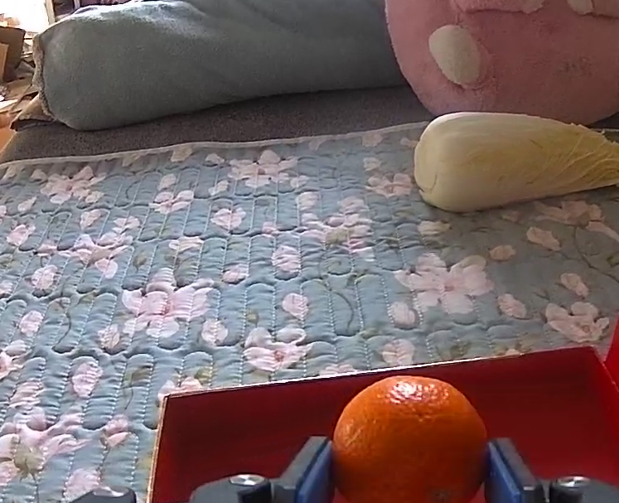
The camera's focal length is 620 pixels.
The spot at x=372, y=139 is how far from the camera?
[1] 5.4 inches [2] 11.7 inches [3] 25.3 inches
3
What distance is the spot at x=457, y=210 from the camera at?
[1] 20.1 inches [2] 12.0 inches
1
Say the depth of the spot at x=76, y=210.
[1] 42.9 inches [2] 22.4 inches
2
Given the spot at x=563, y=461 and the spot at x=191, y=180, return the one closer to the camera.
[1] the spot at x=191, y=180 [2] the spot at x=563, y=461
2
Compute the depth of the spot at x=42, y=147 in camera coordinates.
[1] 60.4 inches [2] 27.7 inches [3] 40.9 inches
2
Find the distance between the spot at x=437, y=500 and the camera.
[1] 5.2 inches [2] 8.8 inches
1
